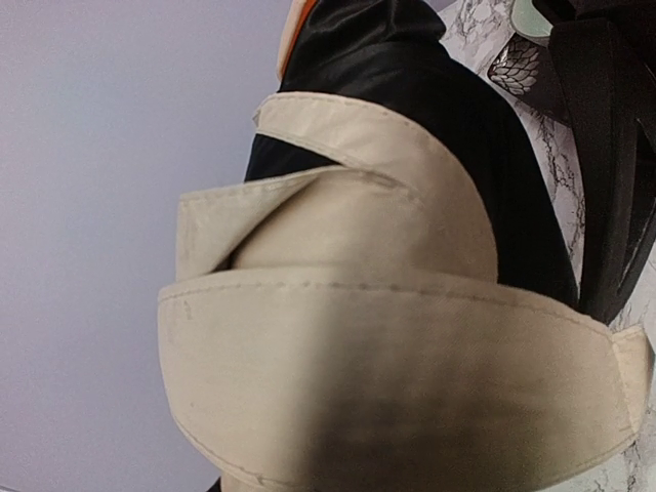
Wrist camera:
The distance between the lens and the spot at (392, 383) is 0.042 m.
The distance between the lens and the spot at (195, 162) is 0.538 m.
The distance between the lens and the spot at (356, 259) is 0.045 m.
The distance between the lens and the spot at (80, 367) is 0.456 m.
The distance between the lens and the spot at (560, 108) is 0.278 m.
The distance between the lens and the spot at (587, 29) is 0.054 m.
